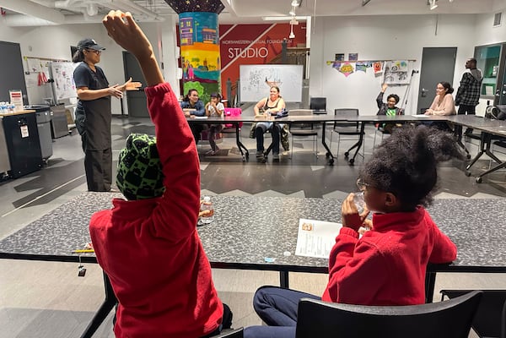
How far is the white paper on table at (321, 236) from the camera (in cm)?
146.9
